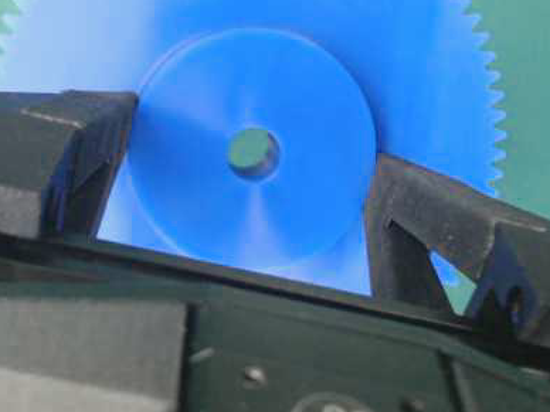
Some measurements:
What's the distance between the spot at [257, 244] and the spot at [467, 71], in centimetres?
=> 5.3
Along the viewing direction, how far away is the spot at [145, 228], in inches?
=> 7.1
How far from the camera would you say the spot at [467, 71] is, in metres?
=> 0.182
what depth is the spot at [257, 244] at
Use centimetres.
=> 18.2
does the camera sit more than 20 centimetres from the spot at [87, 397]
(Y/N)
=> N
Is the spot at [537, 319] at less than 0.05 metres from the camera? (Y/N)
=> N
